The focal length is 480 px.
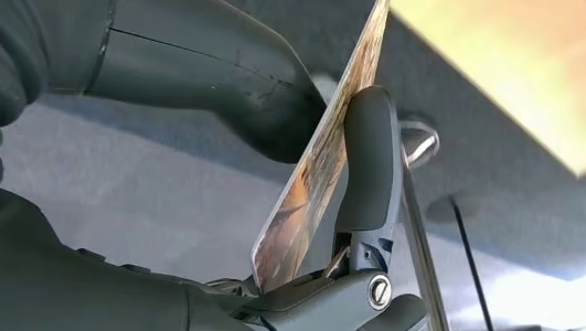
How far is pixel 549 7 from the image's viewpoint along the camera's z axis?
0.317 m

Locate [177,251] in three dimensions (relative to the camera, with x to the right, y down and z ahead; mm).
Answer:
(-563, 421, 2350)

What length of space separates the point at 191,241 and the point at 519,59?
6.841 ft

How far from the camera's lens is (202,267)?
2536 millimetres

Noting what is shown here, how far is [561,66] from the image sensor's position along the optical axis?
14.32 inches

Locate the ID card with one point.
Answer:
(318, 149)

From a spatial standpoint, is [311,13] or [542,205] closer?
[311,13]

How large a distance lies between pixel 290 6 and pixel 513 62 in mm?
907

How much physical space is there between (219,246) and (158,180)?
2.143 ft

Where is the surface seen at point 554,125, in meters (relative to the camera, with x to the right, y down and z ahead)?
(0.243, -0.038, 0.427)

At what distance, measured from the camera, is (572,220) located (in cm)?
255.6

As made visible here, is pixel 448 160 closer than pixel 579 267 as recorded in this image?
Yes

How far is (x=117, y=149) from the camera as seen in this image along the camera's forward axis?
165.0 centimetres

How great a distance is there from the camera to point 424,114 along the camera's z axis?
1.638 meters

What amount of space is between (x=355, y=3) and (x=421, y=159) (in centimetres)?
80.5

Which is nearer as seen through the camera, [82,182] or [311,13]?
[311,13]

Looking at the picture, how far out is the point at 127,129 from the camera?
5.245 feet

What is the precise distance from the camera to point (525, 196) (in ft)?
7.413
